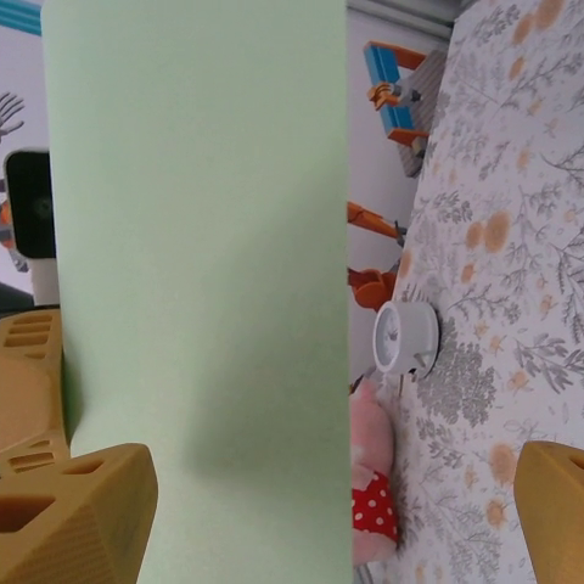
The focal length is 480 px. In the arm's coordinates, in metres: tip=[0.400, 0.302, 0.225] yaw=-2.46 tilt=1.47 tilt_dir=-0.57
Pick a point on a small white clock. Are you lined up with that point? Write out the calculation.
Small white clock: at (404, 338)
Going straight down, the gripper lands: right of the picture
Error right in the picture ≈ -0.267 m
Error up in the picture ≈ 0.279 m
Picture right, in the arm's axes = (cos(yaw), sin(yaw)) = (cos(-2.46), sin(-2.46)) = (-0.777, -0.630)
Picture up, in the arm's axes = (-sin(yaw), cos(yaw)) = (0.630, -0.777)
Move = error right × picture right + error up × picture up = -0.267 × (-0.777, -0.630) + 0.279 × (0.630, -0.777) = (0.383, -0.049) m
New position = tip + move = (0.400, 0.302) + (0.383, -0.049) = (0.783, 0.253) m
Distance to move = √(0.383² + (-0.049)²) = 0.386 m
Lined up (within 0.02 m)? 0.386 ≥ 0.02, so no
